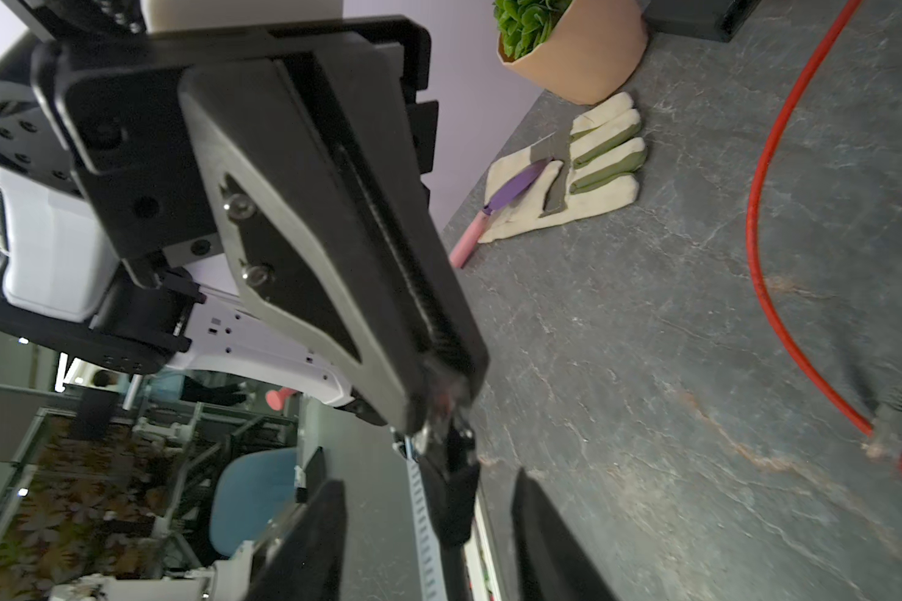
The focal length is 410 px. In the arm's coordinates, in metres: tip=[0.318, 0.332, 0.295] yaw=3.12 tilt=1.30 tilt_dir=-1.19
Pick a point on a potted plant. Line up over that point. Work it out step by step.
Potted plant: pixel (573, 39)
Spot straight below the gripper: (843, 543)
Error right in the picture ≈ 0.000 m
Error up in the picture ≈ 0.406 m
Picture right, in the arm's axes = (cos(yaw), sin(yaw)) = (cos(3.12), sin(3.12)) = (-1.000, 0.022)
Picture up, in the arm's axes = (-sin(yaw), cos(yaw)) = (-0.022, -1.000)
Move = error right × picture right + error up × picture up = 0.000 × (-1.000, 0.022) + 0.406 × (-0.022, -1.000) = (-0.009, -0.406) m
Goal = tip + move = (0.318, 0.332) + (-0.009, -0.406) = (0.309, -0.074) m
Length of the move = √((-0.009)² + (-0.406)²) = 0.406 m
Lined up before the move (within 0.02 m)? 0.406 ≥ 0.02, so no
